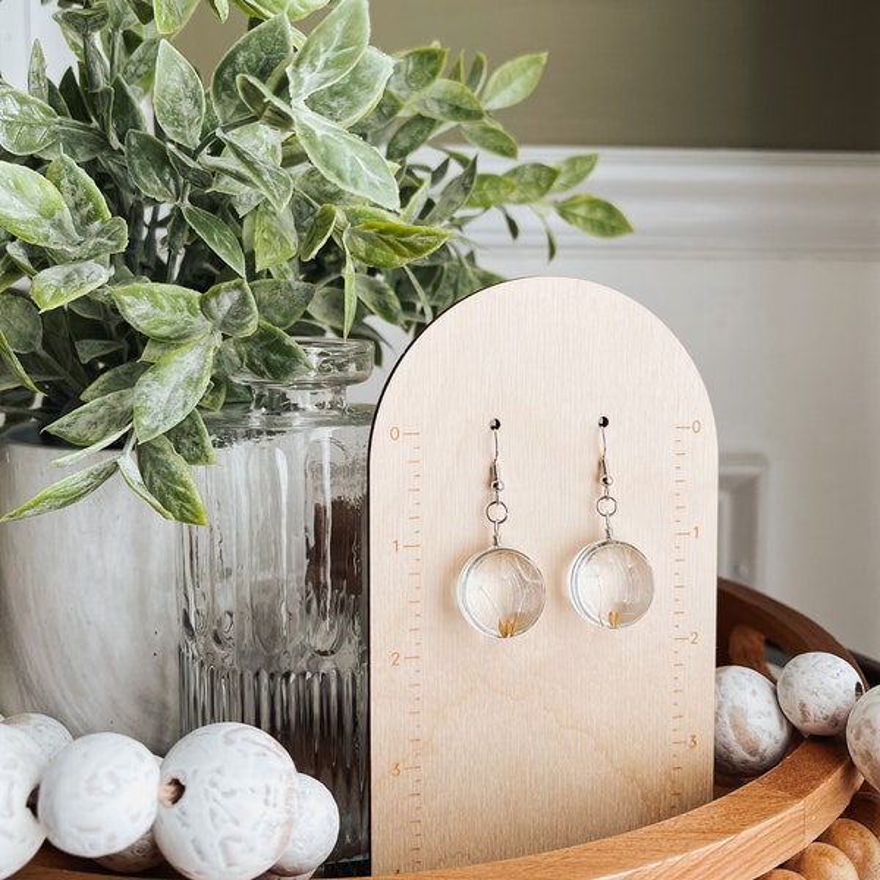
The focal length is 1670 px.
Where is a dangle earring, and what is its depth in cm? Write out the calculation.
Pixel: (500, 574)
Endpoints: (495, 418), (503, 635)
Apparent size = √((503 − 495)² + (635 − 418)²) = 217 px
Real size ≈ 5.1 cm
Depth = focal length × real size / apparent size = 1670 × 5.1 / 217 = 39.2 cm
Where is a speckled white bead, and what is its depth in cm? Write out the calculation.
Pixel: (99, 795)
Endpoints: (56, 845), (141, 744)
Apparent size = √((141 − 56)² + (845 − 744)²) = 132 px
Real size ≈ 2.7 cm
Depth = focal length × real size / apparent size = 1670 × 2.7 / 132 = 34.2 cm
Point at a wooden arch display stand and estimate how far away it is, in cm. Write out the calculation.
Pixel: (559, 675)
Endpoints: (515, 855), (559, 279)
Apparent size = √((559 − 515)² + (855 − 279)²) = 578 px
Real size ≈ 14.0 cm
Depth = focal length × real size / apparent size = 1670 × 14.0 / 578 = 40.4 cm
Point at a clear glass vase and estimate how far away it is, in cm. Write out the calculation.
Pixel: (289, 577)
Endpoints: (302, 343), (333, 863)
Apparent size = √((333 − 302)² + (863 − 343)²) = 521 px
Real size ≈ 13.1 cm
Depth = focal length × real size / apparent size = 1670 × 13.1 / 521 = 42.0 cm
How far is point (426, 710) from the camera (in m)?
0.397
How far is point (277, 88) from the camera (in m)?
0.363
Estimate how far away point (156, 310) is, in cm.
37.0
